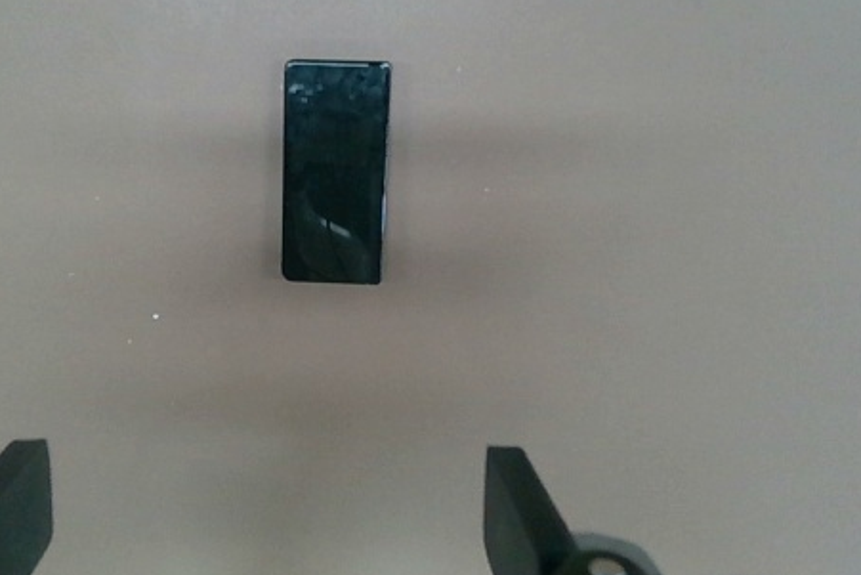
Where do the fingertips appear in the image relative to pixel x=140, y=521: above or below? above
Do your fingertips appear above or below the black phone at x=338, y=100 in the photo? below
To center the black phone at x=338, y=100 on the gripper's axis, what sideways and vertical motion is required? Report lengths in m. right 0.024 and up 0.083
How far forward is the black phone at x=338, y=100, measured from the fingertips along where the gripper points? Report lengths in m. 0.347
